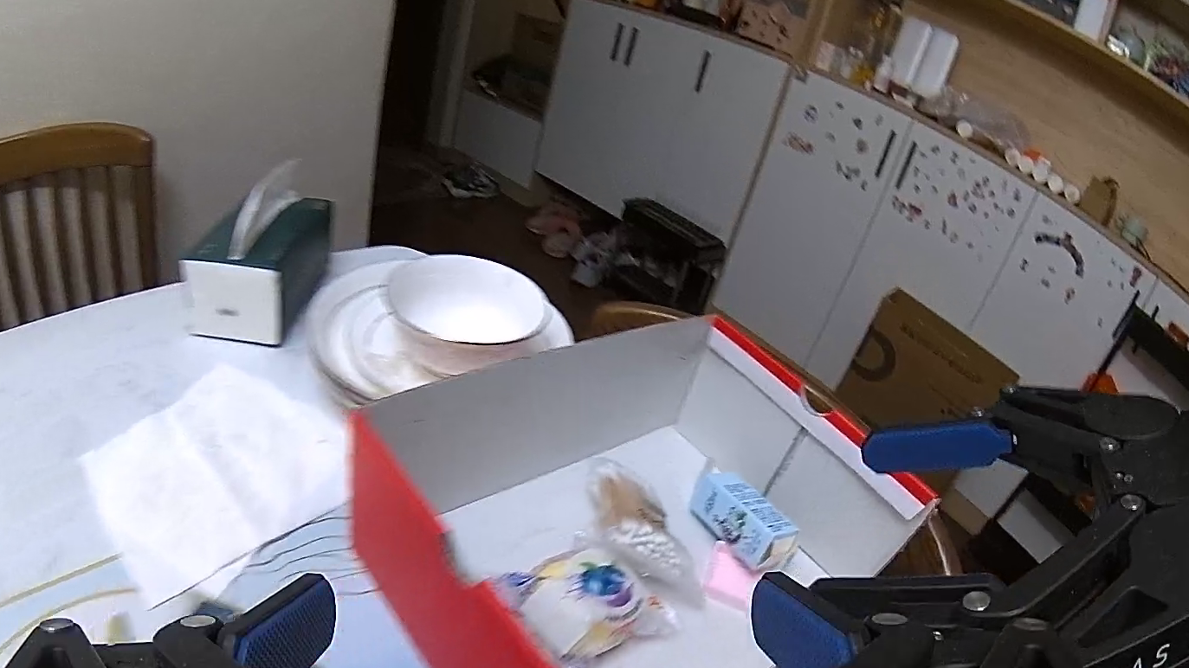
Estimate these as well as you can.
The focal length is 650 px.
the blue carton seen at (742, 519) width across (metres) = 0.041
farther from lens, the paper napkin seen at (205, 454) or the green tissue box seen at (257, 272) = green tissue box
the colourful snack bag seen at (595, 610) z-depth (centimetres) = 31.9
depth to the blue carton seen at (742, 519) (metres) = 0.405
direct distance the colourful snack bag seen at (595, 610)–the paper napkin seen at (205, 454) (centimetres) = 27.2
